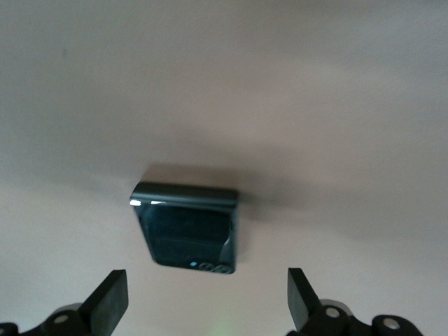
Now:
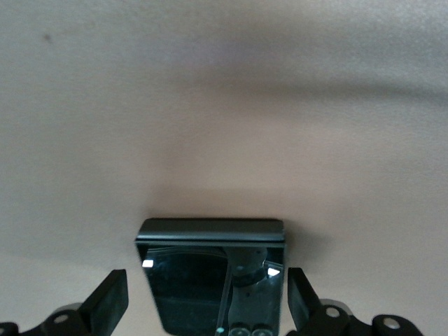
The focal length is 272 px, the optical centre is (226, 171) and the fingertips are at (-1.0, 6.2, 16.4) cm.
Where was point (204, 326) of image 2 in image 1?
[182, 259]
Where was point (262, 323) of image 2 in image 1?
[224, 261]
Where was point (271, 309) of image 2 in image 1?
[229, 251]
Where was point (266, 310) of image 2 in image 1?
[226, 252]
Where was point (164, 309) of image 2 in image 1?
[153, 246]
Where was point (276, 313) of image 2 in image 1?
[232, 255]
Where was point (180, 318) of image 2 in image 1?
[165, 253]
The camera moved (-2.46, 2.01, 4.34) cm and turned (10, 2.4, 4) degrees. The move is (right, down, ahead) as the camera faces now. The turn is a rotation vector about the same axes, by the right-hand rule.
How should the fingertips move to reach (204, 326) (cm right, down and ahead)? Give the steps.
Same point in image 1: (182, 259)
Lens distortion: small
With the camera's turn undone = (182, 259) rotated by (-10, -2.4, -4) degrees = (175, 320)
Shift in x = 175 − 204 = -29 px
Pixels from centre = 175 − 226 = -51 px
Depth = (focal length × move right − pixels from centre × move ahead) ÷ shift = (272 × (-2.46) − (-51) × 4.34) ÷ (-29) = (-669.12 − (-221.34)) ÷ (-29) = -447.78 ÷ (-29) = 15.4 cm
Right of the camera = (x − centre x) × depth ÷ focal length = (204 − 226) × 15.4 ÷ 272 = -1.2 cm
Down from the camera = (y − centre y) × depth ÷ focal length = (326 − 171) × 15.4 ÷ 272 = 8.8 cm
Offset = (right, down, depth) − fingertips = (-1.2, 8.8, 15.4) − (-1.0, 6.2, 16.4) = (-0.2, 2.6, -1.0) cm
Would closing now pinch that exact spot? no
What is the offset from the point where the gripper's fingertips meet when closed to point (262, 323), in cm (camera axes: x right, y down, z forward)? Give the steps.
Same point in image 1: (224, 261)
Lens distortion: small
With the camera's turn undone = (224, 261) rotated by (-10, -2.4, -4) degrees = (221, 318)
Shift in x = 221 − 262 = -41 px
Pixels from centre = 221 − 226 = -5 px
Depth = (focal length × move right − pixels from centre × move ahead) ÷ shift = (272 × (-2.46) − (-5) × 4.34) ÷ (-41) = (-669.12 − (-21.7)) ÷ (-41) = -647.42 ÷ (-41) = 15.8 cm
Right of the camera ≈ 2.1 cm
Down from the camera ≈ 9.0 cm
Offset = (right, down, depth) − fingertips = (2.1, 9.0, 15.8) − (-1.0, 6.2, 16.4) = (3.1, 2.8, -0.6) cm
Would closing now pinch that exact spot? no
